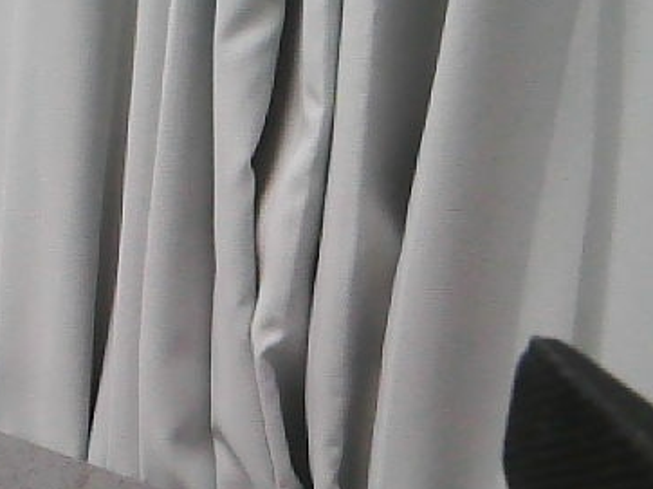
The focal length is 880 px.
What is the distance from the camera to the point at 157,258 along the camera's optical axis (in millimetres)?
645

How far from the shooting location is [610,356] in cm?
59.2

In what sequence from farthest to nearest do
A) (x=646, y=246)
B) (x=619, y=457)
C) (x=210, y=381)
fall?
(x=210, y=381) > (x=646, y=246) > (x=619, y=457)

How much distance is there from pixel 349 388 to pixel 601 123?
0.781 ft

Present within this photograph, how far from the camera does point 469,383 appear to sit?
0.599 metres

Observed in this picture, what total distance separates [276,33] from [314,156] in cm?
9.6

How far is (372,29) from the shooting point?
1.855 ft

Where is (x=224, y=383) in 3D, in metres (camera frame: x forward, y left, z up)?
(0.649, 0.074, -0.100)

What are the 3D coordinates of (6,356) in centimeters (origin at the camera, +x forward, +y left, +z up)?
(73.1, 26.8, -9.4)

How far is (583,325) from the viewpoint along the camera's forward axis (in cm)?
59.3

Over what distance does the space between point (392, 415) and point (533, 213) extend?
0.526 ft

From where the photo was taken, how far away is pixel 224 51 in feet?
1.989

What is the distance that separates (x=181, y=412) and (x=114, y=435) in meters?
0.067

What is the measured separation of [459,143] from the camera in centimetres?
57.0

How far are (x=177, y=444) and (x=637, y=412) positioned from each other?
1.981 ft

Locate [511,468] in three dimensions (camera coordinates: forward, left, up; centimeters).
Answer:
(12.4, -2.4, -2.9)

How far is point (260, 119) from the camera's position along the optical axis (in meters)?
0.610

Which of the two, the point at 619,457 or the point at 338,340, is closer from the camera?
the point at 619,457

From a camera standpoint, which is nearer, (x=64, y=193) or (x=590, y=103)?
(x=590, y=103)

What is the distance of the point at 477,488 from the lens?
2.005 feet

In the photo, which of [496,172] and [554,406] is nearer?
[554,406]

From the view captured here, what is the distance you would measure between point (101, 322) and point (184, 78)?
0.730ft

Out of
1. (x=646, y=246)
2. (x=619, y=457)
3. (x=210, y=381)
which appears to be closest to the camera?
(x=619, y=457)
